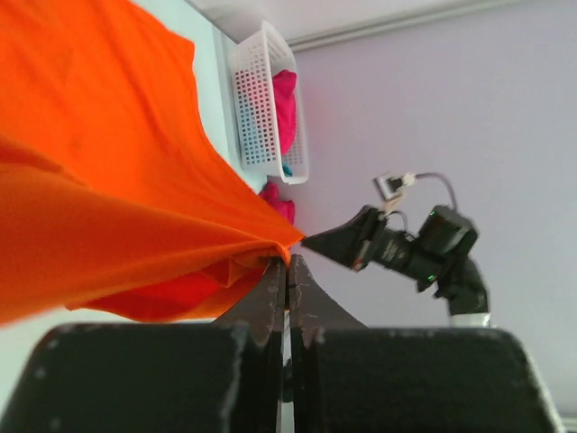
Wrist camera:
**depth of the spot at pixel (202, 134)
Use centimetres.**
~59.3 centimetres

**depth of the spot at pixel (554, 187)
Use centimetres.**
~83.7 centimetres

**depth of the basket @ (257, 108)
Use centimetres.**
~76.3 centimetres

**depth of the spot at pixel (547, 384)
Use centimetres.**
~89.5 centimetres

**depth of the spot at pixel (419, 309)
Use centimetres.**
~96.7 centimetres

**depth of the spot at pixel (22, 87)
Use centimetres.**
~31.6 centimetres

